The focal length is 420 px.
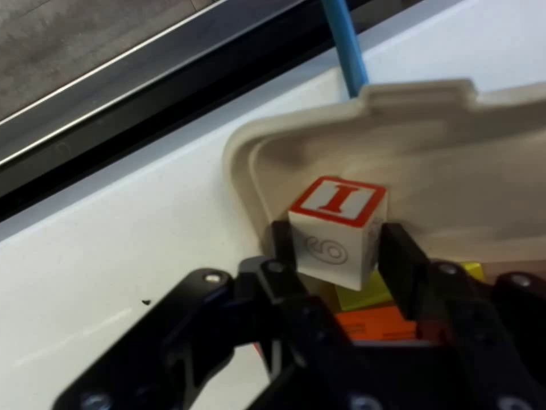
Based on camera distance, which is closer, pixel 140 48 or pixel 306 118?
pixel 306 118

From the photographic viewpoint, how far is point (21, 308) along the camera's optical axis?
190 mm

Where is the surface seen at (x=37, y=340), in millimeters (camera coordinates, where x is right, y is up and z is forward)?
(-114, -66, 198)

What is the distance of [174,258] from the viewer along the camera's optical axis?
0.624ft

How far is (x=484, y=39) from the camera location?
16.8 centimetres

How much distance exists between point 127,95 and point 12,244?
8.8 centimetres

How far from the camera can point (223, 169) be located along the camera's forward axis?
0.171 metres

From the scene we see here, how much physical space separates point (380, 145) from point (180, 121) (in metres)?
0.115

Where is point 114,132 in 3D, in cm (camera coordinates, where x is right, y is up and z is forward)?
(-8.5, 3.8, 21.9)

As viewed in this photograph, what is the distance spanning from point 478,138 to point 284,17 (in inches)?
4.22

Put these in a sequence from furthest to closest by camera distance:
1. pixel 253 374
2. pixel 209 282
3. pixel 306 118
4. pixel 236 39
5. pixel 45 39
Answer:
pixel 45 39 > pixel 253 374 > pixel 236 39 > pixel 306 118 > pixel 209 282

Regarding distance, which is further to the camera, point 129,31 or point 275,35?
point 129,31

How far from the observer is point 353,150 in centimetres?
16.8

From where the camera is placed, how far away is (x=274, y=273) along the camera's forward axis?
12.3cm

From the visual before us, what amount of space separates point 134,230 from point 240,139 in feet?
0.208

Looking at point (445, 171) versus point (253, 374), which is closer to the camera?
point (445, 171)

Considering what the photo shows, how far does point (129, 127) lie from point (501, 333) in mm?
192

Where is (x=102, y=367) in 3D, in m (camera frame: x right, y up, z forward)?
(-0.035, -0.033, 0.085)

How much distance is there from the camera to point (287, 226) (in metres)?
0.157

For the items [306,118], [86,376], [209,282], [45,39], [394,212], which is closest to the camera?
[86,376]

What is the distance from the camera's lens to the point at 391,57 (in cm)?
16.6

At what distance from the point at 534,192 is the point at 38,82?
40.96 inches

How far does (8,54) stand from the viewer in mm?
910
